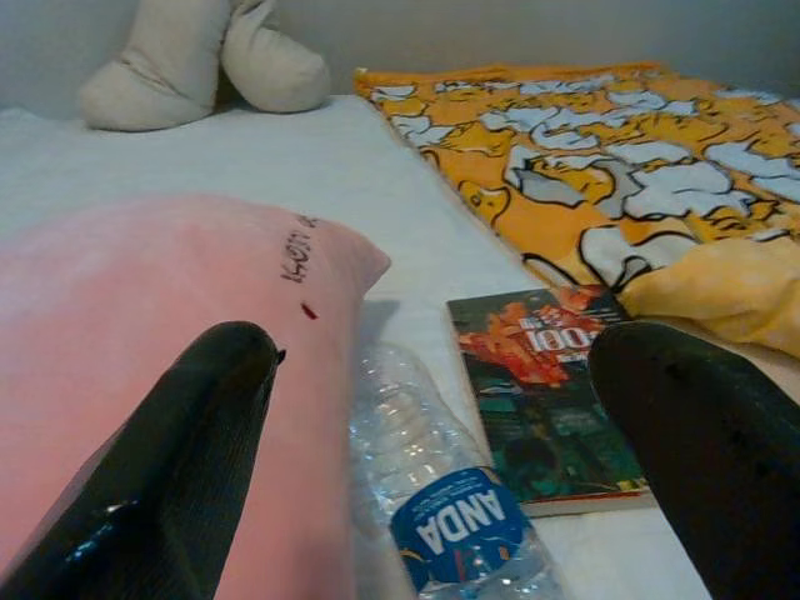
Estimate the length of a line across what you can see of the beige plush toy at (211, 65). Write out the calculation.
True span ≈ 40.5 cm
Endpoints: (105, 65), (325, 65)
Span in the image = 325 − 105 = 220 px
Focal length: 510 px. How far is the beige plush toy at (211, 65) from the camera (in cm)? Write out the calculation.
Distance from the camera = focal length × true span / span in the image = 510 × 40.5 / 220 = 93.9 cm
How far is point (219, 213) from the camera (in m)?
0.278
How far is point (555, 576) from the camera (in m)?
0.227
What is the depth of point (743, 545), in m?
0.067
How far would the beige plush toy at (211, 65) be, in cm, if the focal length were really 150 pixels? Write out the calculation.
Distance from the camera = focal length × true span / span in the image = 150 × 40.5 / 220 = 27.6 cm
